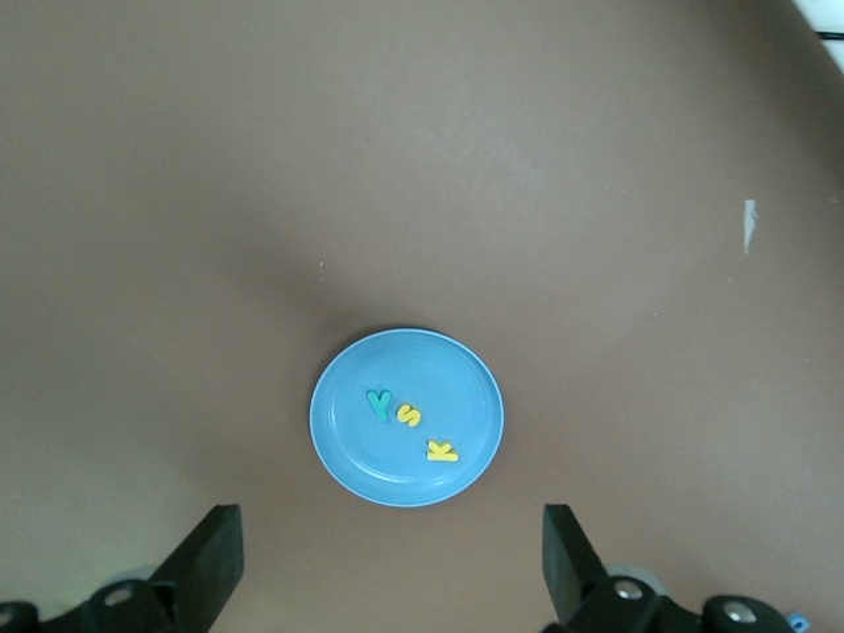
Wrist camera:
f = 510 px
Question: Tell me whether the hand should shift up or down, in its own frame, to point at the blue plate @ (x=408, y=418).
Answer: down

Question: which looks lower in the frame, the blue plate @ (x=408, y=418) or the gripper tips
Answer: the gripper tips

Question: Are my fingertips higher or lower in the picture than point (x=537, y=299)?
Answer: lower

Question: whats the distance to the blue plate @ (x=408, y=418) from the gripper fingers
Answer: roughly 37.6 centimeters

